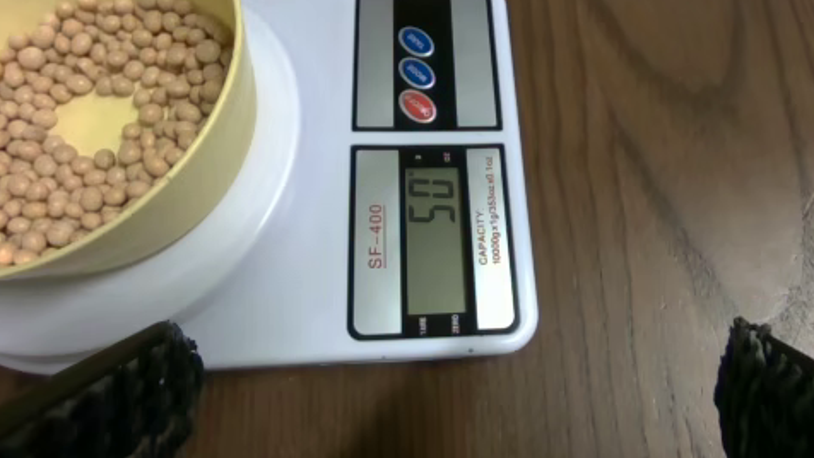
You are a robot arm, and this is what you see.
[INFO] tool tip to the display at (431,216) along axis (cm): 9.7
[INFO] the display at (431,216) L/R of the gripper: left
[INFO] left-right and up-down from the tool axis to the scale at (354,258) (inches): left 1.4 and down 1.5
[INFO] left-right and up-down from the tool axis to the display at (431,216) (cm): left 1.0 and down 2.9
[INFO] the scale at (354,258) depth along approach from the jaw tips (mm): 83
